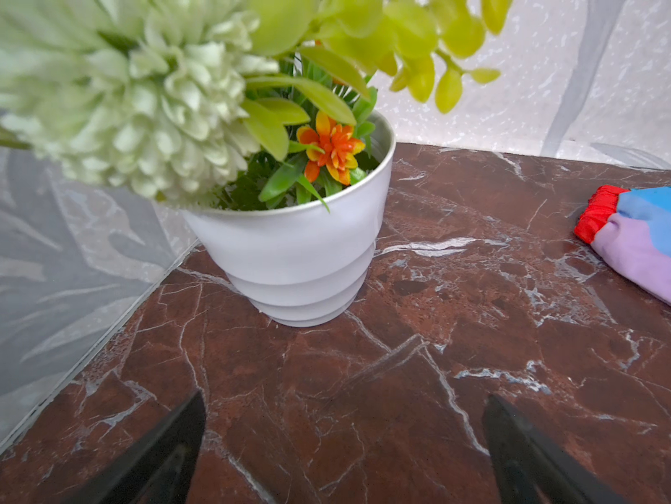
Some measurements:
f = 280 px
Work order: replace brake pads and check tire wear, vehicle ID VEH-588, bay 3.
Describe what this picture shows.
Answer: A ribbed white pot of artificial-looking flowers and greenery stands on a brown marbled surface, with a red, blue and lilac fabric item at the right and dark gripper fingers at the bottom edge.
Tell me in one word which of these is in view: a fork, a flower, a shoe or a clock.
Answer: Flower
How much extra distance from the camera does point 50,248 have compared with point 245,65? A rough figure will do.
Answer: It's 163 mm farther away.
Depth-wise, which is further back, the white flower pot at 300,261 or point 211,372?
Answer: Point 211,372, I'd say.
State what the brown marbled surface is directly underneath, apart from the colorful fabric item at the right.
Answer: The brown marbled surface is under a white pot of flowers and leaves.
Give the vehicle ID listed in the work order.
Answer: VEH-588
